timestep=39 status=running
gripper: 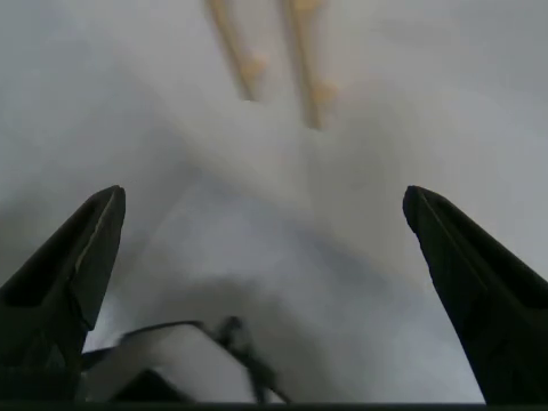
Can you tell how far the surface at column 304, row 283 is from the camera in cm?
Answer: about 86.3 centimeters
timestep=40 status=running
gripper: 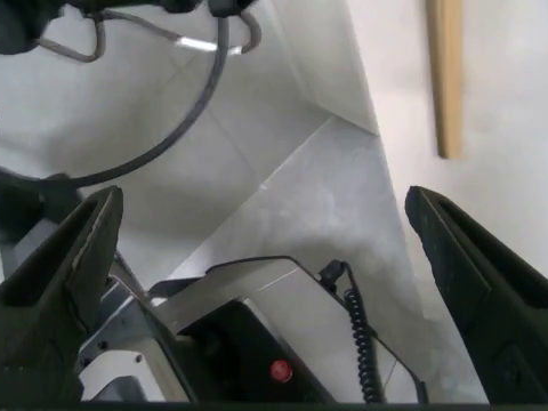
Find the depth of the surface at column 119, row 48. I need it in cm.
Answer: about 60.2 centimeters
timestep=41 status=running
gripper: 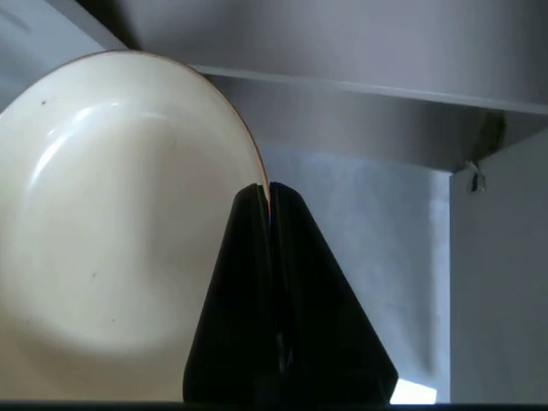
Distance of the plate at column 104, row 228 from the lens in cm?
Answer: about 16.1 centimeters
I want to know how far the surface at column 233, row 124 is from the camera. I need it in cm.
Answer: about 13.5 centimeters
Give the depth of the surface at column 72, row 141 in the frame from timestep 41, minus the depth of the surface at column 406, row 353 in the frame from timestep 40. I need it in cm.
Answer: -51.5 centimeters
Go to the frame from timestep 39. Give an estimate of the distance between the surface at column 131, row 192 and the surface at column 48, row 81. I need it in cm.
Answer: about 32.3 centimeters
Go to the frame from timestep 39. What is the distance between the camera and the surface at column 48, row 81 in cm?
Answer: about 59.3 centimeters
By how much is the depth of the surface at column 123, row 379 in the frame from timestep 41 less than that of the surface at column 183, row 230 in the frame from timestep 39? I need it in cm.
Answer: 84.3 centimeters
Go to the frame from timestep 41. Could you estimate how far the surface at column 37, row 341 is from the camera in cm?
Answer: about 14.8 centimeters
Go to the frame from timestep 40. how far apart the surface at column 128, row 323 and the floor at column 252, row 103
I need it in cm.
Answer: about 54.6 centimeters
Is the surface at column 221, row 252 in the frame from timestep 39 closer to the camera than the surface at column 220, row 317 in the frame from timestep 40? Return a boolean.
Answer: false
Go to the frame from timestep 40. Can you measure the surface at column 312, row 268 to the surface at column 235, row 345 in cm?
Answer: about 25.0 centimeters
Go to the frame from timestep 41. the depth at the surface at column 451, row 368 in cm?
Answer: about 55.5 centimeters
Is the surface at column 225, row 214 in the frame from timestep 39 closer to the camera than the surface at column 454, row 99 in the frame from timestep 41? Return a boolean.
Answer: false
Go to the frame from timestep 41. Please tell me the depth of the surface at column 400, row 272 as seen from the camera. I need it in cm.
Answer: about 72.4 centimeters
